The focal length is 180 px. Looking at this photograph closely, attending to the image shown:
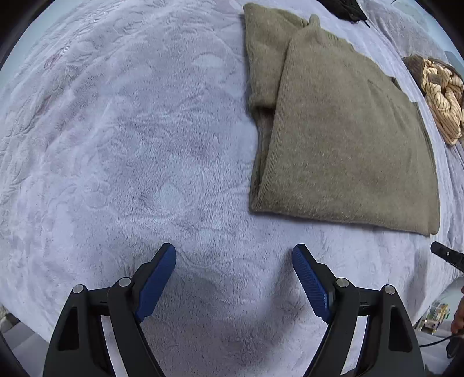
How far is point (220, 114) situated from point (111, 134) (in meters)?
0.080

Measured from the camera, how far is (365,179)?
0.408 ft

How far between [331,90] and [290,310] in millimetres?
198

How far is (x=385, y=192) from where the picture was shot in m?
0.135

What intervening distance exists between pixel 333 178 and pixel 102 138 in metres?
0.168

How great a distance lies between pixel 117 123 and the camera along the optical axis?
10.0 centimetres

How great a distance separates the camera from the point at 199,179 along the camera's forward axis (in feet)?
0.367

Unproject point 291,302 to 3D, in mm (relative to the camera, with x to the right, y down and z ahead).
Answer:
(48, 87, 121)

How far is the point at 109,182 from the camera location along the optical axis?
98 mm

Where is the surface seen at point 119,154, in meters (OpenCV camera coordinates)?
(-0.076, -0.028, 0.101)

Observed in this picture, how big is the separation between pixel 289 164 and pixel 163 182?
80 millimetres

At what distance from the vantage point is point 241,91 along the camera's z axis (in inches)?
4.79

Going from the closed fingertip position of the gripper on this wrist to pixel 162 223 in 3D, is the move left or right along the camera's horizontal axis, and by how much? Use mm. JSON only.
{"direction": "left", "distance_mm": 44}

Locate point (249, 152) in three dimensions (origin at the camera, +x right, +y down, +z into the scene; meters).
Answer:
(0.011, -0.030, 0.120)

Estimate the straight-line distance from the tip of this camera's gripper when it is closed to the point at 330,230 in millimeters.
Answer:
82

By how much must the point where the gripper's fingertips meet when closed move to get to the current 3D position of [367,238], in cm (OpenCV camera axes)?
(13.9, 0.9, 1.0)

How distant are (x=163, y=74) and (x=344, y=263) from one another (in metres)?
0.225

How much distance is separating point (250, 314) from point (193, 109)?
156 mm

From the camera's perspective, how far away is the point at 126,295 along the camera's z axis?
0.190 ft

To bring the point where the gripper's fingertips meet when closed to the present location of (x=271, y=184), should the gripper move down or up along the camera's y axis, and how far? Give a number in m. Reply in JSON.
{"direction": "up", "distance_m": 0.042}

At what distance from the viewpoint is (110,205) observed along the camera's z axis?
0.098 metres

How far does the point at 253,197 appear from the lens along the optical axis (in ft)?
0.374
